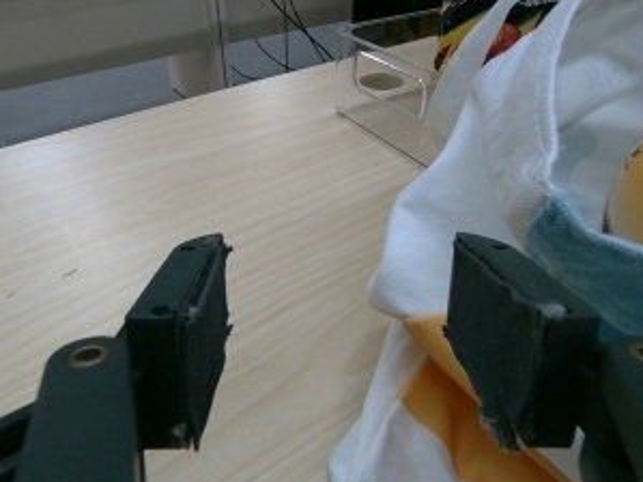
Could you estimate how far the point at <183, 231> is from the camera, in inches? 12in.
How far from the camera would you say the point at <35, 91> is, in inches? 79in.
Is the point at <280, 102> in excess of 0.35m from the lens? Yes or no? Yes.
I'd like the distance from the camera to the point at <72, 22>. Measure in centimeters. 126cm.
